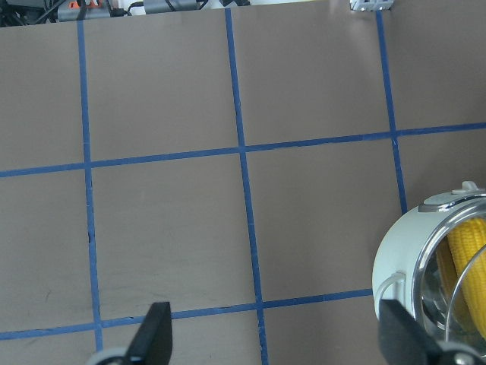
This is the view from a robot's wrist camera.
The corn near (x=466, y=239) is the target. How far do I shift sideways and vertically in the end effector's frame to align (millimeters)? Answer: right by 277 millimeters, down by 46 millimeters
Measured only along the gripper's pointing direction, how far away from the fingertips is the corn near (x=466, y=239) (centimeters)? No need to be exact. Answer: 29 centimeters
